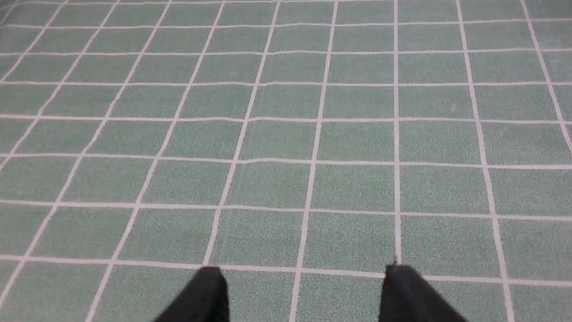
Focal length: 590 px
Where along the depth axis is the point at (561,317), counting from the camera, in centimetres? 26
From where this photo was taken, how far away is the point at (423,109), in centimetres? 38
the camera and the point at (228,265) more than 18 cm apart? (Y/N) Y
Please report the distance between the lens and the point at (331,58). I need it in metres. 0.43
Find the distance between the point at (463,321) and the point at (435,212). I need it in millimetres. 225
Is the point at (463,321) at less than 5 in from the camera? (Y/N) Y
